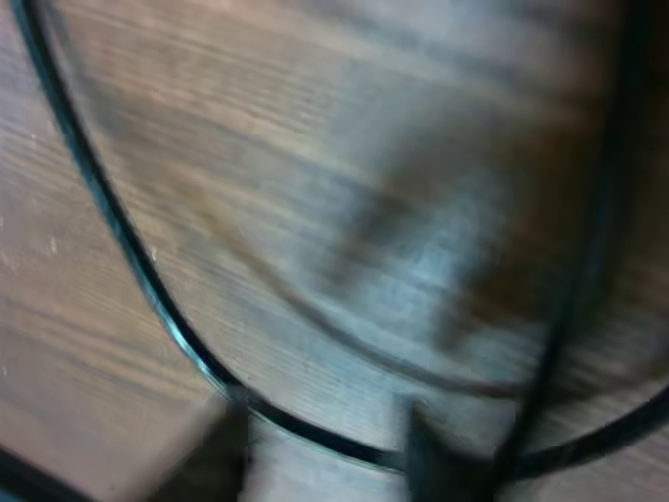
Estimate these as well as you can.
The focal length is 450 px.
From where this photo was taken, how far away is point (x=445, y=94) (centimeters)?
7.4 centimeters.
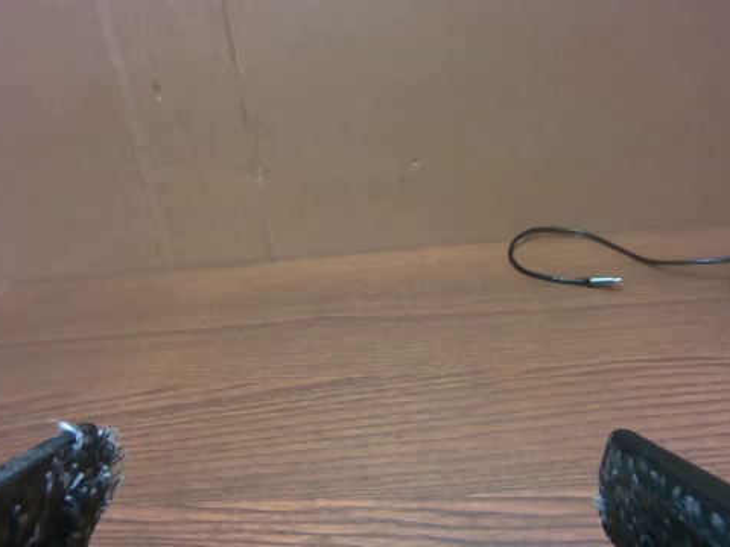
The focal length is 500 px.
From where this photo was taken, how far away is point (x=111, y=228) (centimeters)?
64.7 centimeters.
